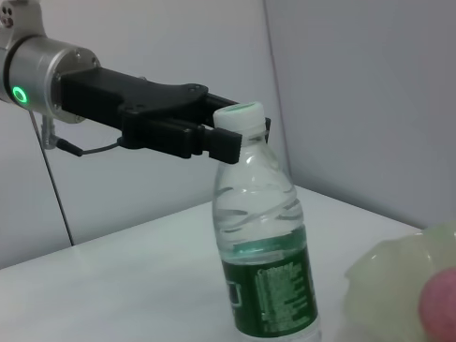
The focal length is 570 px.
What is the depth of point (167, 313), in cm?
56.8
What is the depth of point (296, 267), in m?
0.38
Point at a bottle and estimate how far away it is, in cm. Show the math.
Location: (257, 211)
Edges: (219, 249), (306, 236)
Size in pixels = √((306 − 219)² + (249 − 236)²) = 88 px
Real size ≈ 5.9 cm
Depth = focal length × real size ÷ size in pixels = 570 × 5.9 ÷ 88 = 38.2 cm
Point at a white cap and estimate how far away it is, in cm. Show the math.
Location: (245, 117)
Edges: (215, 122), (264, 116)
Size in pixels = √((264 − 215)² + (122 − 116)²) = 49 px
Real size ≈ 3.3 cm
Depth = focal length × real size ÷ size in pixels = 570 × 3.3 ÷ 49 = 38.4 cm
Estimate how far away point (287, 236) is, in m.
0.38
